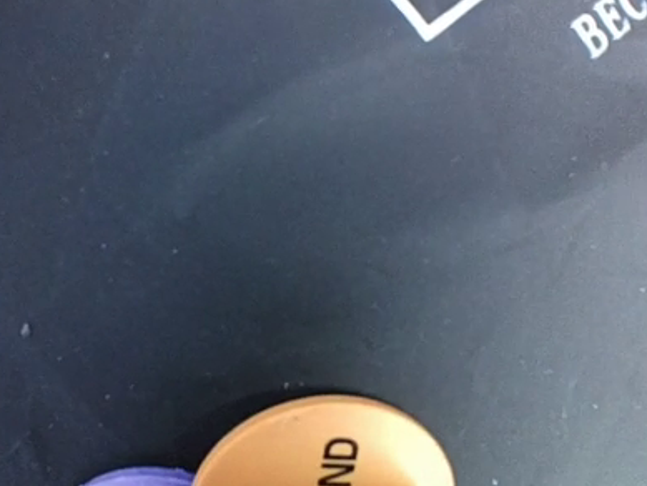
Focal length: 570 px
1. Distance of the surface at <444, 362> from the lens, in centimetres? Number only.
9.4
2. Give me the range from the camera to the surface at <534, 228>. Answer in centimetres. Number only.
9.1
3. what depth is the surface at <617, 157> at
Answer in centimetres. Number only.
9.0
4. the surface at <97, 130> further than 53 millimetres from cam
yep
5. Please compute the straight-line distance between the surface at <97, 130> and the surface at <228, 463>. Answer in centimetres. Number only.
5.7
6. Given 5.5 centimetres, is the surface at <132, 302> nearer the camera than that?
nope
